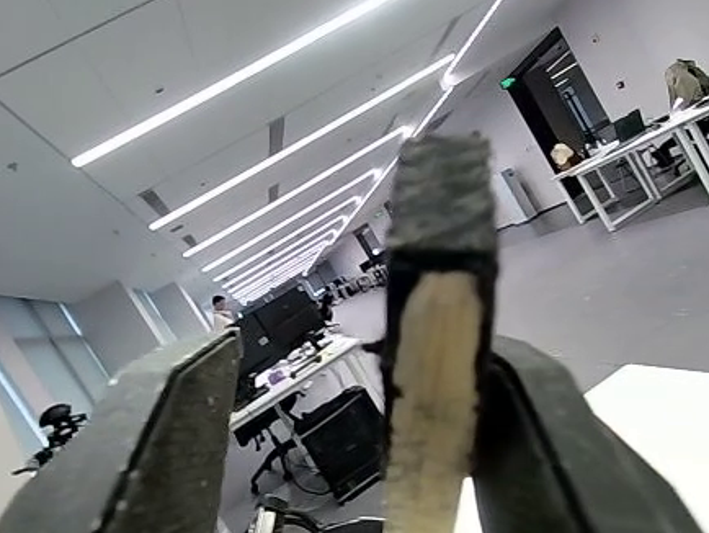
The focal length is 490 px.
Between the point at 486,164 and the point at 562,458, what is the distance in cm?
4.1

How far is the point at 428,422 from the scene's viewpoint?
73mm

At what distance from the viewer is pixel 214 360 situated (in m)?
0.083

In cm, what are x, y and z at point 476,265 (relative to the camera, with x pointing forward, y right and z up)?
(6.1, 1.5, 0.0)

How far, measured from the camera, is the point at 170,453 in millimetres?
65

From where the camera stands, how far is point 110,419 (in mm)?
64

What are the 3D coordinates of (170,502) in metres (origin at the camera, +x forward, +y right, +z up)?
(0.064, -0.025, -0.032)

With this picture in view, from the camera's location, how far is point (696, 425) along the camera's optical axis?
52.0 cm

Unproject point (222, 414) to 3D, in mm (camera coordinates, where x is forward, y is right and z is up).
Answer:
(86, -24, -26)

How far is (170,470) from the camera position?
0.211 ft

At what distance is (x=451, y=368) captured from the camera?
0.069 m

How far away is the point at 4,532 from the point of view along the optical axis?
0.166 ft

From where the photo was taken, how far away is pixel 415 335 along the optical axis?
6.6 cm

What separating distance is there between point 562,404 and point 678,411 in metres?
0.615

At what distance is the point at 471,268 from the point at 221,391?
50mm
